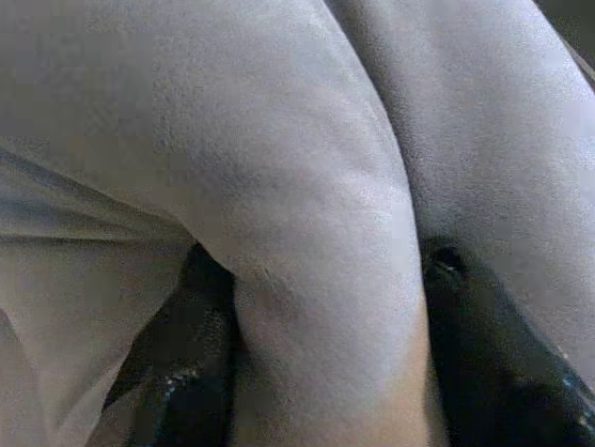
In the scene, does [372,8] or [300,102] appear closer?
[300,102]

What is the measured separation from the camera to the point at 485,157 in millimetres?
88

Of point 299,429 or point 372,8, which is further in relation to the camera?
point 372,8

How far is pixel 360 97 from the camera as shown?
7.2 cm

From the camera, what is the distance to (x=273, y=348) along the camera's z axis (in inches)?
2.49

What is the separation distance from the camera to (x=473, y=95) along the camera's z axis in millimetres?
88

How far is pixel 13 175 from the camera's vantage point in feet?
0.26

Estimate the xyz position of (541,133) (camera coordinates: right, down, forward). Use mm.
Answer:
(49, -18, 88)

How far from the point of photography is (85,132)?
0.07 metres

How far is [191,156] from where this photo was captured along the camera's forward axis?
0.06 metres

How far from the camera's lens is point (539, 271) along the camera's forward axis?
8.6 cm

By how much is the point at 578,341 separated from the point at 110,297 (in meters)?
0.09

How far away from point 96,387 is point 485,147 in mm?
96

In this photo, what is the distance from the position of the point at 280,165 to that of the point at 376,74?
3.5cm

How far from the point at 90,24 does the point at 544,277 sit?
8.9cm

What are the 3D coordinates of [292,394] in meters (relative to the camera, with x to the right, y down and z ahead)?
(-0.001, 0.024, 0.061)

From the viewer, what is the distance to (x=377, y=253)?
66mm

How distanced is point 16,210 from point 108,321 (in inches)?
1.20

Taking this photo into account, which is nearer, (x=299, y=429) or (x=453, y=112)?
(x=299, y=429)

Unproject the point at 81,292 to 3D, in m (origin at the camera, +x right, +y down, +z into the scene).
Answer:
(-0.049, 0.016, 0.099)
